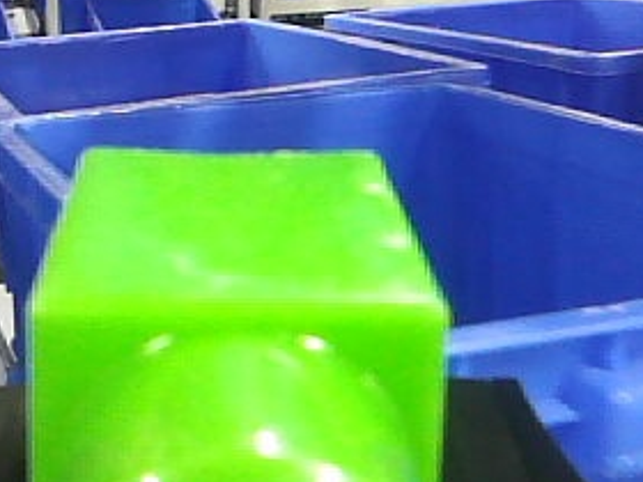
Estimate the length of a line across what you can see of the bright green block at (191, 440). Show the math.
Actual size ≈ 3.4 cm
Edge pixels: (28, 440), (442, 440)
Apparent size = 442 - 28 = 414 px
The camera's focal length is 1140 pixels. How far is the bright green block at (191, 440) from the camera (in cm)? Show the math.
Depth = focal length × actual size / apparent size = 1140 × 3.4 / 414 = 9.4 cm
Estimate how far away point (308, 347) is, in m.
0.093
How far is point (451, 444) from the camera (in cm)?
10.9
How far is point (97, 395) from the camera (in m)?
0.091
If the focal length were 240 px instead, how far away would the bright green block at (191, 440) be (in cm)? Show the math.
Depth = focal length × actual size / apparent size = 240 × 3.4 / 414 = 2.0 cm
